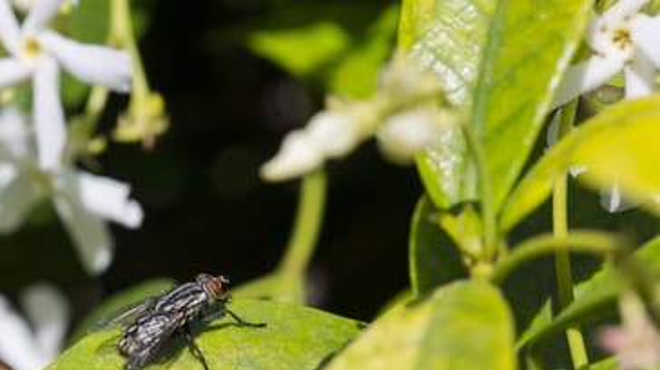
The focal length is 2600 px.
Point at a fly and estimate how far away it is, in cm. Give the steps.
Location: (174, 320)
Endpoints: (120, 349), (227, 283)
Size in the image = sqrt((227 - 120)**2 + (349 - 283)**2) = 126 px
Actual size ~ 1.1 cm
Distance from the camera = focal length * actual size / size in the image = 2600 * 1.1 / 126 = 22.7 cm
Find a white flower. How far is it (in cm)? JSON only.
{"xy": [17, 182], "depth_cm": 28.6}
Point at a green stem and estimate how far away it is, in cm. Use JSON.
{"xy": [562, 254], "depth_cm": 21.1}
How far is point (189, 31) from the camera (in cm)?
35.6
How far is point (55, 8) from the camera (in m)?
0.263
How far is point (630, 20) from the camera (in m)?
0.220
